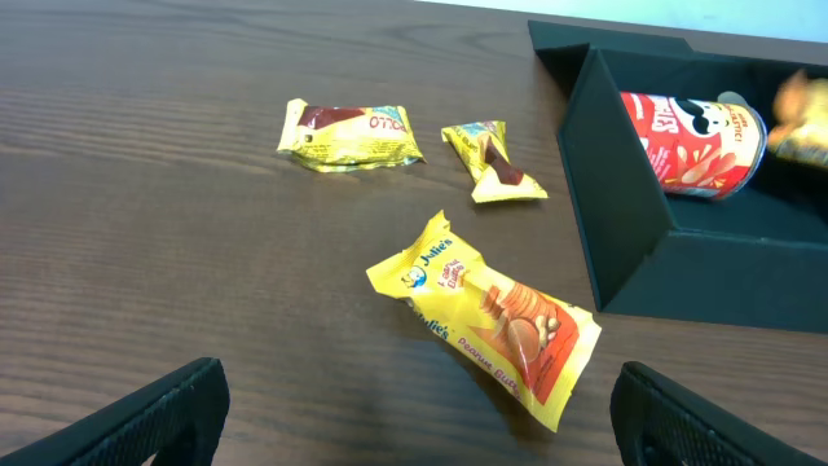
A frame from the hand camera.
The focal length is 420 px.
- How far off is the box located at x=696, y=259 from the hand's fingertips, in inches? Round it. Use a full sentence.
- The gap between the jaw tips and the box located at x=696, y=259 is about 7 in.
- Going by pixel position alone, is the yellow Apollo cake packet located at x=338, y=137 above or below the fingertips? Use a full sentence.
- The yellow Apollo cake packet located at x=338, y=137 appears above the fingertips in the photo.
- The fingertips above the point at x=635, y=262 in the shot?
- Nope.
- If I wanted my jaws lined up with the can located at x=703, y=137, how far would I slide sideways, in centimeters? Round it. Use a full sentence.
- To line the gripper up with the can located at x=703, y=137, it needs to move 19 cm to the right.
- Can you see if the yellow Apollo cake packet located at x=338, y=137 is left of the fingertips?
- yep
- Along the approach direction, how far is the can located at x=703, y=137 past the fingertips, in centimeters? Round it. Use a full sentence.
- To be level with the can located at x=703, y=137, the gripper must still advance 20 cm.
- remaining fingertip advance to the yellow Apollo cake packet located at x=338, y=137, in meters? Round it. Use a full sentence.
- To be level with the yellow Apollo cake packet located at x=338, y=137, the gripper must still advance 0.23 m.
